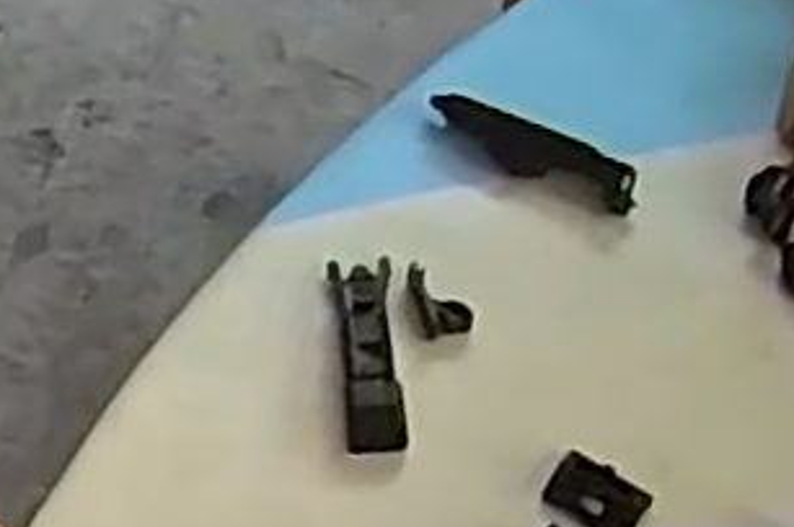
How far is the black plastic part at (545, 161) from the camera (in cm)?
56.2
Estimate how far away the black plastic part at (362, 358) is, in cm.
51.8
